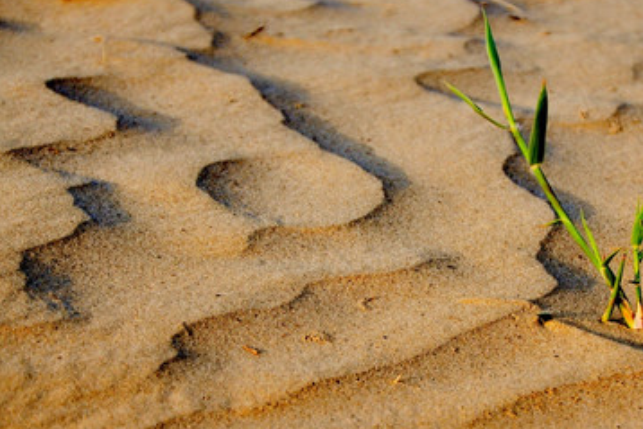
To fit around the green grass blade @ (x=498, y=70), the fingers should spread 0.2in.
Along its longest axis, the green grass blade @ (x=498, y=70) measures 2.6in.
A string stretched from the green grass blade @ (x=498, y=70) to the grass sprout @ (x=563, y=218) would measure 3.7in.
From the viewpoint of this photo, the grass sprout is 37.6in away.
